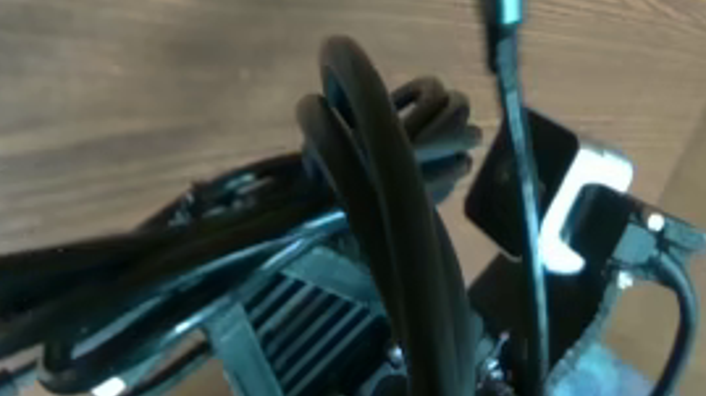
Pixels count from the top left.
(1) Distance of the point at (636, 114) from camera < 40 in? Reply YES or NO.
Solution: YES.
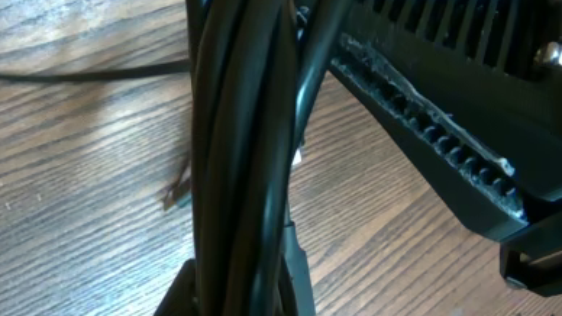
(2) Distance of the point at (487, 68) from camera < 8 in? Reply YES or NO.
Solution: YES.
